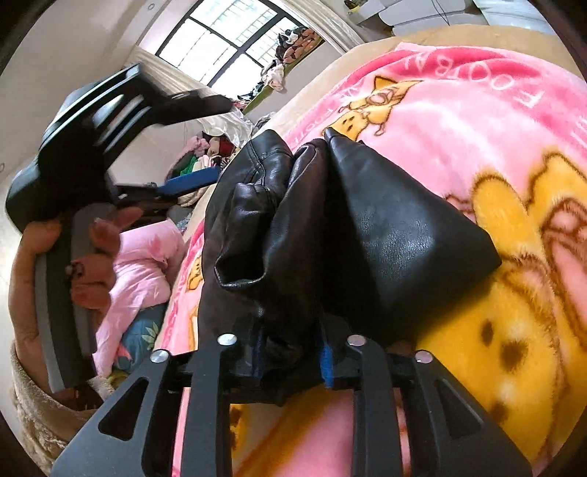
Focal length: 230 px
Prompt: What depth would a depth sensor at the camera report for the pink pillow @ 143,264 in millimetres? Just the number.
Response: 801

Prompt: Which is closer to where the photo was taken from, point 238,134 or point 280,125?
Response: point 280,125

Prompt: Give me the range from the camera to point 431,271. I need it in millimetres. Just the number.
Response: 92

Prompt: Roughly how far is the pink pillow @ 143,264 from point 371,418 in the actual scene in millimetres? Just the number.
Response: 999

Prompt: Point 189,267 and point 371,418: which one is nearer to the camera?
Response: point 371,418

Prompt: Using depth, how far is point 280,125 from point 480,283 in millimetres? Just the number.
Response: 1108

